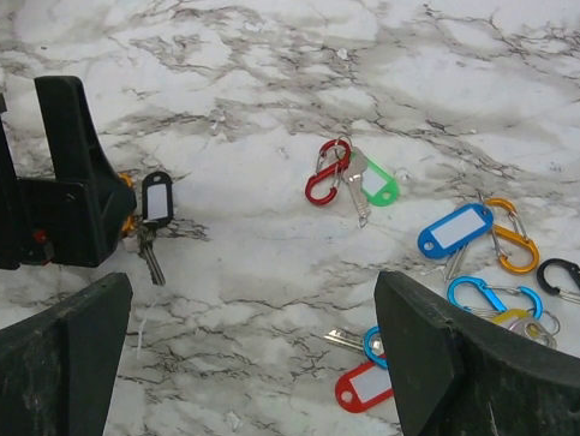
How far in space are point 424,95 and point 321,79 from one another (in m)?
0.079

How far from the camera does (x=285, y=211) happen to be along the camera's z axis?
1.058ft

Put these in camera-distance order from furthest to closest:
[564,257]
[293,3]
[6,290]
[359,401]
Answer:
[293,3] → [6,290] → [564,257] → [359,401]

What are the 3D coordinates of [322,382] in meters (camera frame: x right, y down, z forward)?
(0.018, 0.094, 0.269)

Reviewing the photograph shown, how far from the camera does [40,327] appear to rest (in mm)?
94

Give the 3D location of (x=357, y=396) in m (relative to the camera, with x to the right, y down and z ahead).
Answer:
(0.037, 0.100, 0.263)

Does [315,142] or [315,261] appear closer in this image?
[315,261]

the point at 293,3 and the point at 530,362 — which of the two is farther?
the point at 293,3

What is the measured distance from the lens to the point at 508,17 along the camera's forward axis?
37.7cm

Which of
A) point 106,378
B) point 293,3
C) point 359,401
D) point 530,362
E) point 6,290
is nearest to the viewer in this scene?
point 530,362

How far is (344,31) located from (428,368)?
0.345 meters

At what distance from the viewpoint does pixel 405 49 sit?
1.231 ft

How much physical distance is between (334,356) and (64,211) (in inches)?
6.68

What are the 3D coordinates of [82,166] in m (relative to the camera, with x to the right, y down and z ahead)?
(-0.106, -0.026, 0.238)

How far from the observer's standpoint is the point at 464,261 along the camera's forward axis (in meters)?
0.291

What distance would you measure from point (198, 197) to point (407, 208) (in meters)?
0.144

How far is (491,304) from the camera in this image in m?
0.274

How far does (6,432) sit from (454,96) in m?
0.343

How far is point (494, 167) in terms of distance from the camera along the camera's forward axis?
12.53 inches

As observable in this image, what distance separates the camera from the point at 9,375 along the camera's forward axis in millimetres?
77

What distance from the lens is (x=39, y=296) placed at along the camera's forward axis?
31.7 centimetres

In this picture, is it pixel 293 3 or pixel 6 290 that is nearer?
pixel 6 290

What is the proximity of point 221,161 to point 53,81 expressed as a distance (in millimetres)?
143
